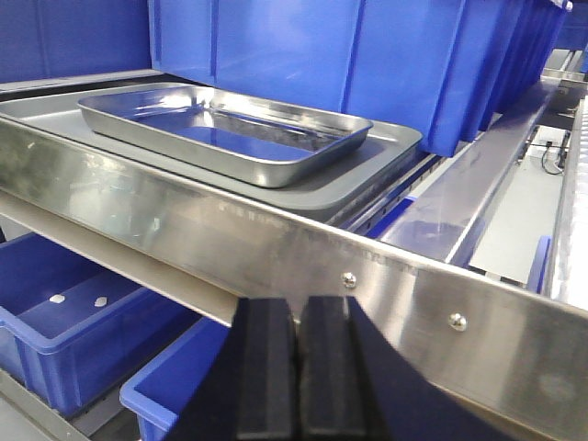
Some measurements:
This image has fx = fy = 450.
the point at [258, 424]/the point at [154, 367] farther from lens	the point at [154, 367]
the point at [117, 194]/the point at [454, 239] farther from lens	the point at [117, 194]
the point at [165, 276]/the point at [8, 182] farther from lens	the point at [8, 182]
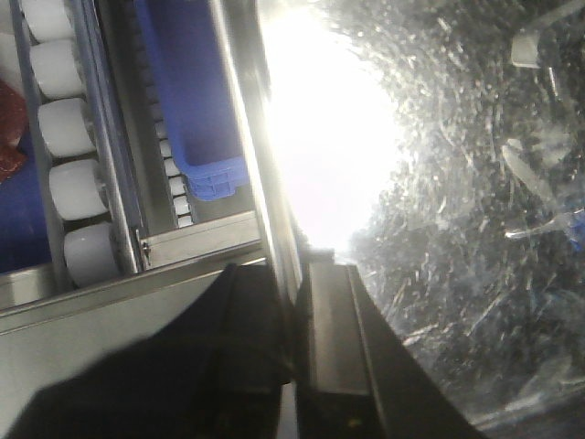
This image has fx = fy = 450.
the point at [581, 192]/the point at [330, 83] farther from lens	the point at [581, 192]
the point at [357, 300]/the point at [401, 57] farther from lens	the point at [401, 57]
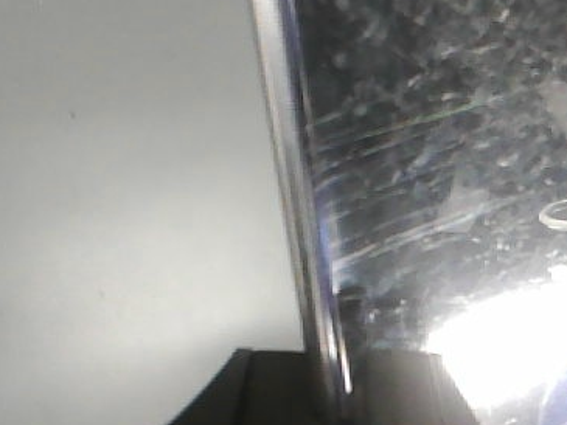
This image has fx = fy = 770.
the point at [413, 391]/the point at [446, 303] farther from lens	the point at [446, 303]
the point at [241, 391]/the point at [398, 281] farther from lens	the point at [398, 281]
